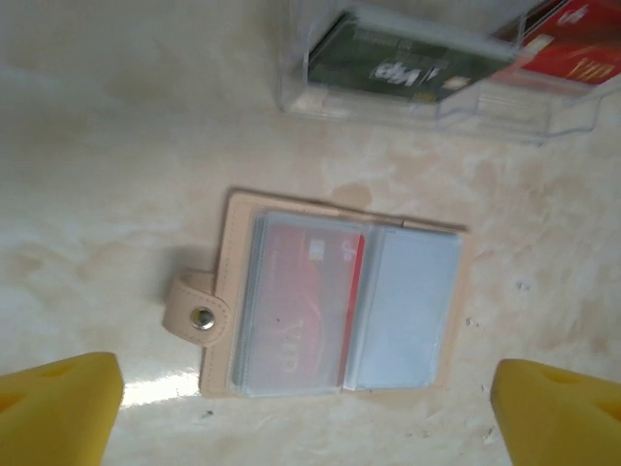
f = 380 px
With x right, y down, z forward as the camera axes, give the position of the metal snap relative to the gripper's fingertips in inches.
(-1.8, 0.0, 2.7)
From the spot where the gripper fingertips meet, where is the red credit card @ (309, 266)? I want three numbers in inches, along the camera axes x right, y down, z forward.
(0.1, -0.7, 4.1)
